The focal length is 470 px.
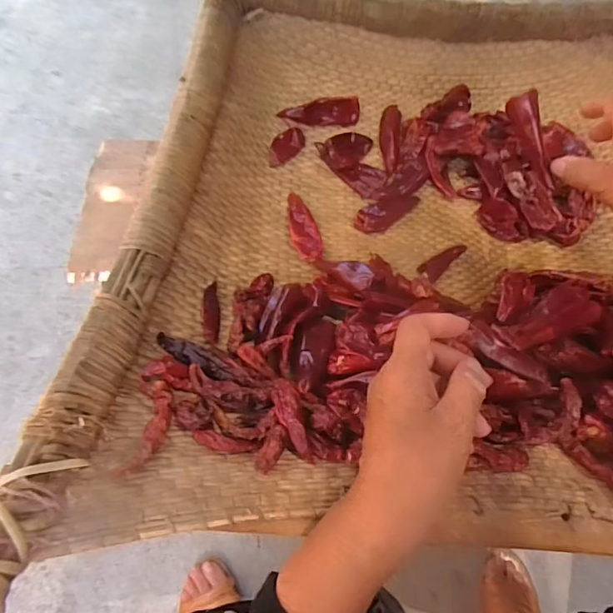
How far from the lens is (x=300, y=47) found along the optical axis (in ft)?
1.969

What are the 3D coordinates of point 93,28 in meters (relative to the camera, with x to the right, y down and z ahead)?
(-0.703, -0.918, 1.567)

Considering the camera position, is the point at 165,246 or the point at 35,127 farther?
the point at 35,127

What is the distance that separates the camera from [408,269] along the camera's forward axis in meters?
0.485

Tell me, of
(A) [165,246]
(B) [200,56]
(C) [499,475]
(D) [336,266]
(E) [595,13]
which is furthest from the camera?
(E) [595,13]

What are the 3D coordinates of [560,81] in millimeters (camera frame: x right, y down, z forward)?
(335, -296, 624)

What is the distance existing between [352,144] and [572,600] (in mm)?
752

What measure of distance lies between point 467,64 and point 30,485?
2.145ft

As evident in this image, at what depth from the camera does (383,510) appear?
24.1cm

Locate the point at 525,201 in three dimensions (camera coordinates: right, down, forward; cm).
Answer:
(23.8, -11.4, 51.5)

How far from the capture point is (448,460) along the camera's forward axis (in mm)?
249

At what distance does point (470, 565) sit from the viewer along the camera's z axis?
2.369ft

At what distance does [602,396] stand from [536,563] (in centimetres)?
55.2

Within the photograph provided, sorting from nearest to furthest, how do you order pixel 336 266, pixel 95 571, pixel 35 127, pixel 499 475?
pixel 499 475
pixel 336 266
pixel 95 571
pixel 35 127

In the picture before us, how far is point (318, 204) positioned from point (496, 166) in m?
0.210

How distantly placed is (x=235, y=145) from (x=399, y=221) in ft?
0.646

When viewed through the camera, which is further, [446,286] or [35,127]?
[35,127]

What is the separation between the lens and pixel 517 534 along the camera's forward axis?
31.0cm

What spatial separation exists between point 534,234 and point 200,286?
0.355 m

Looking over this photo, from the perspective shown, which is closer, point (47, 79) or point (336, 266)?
point (336, 266)

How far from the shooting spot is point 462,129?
57.7cm

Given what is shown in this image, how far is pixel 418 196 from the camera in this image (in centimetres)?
54.8

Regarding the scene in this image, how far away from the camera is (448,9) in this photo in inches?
21.87
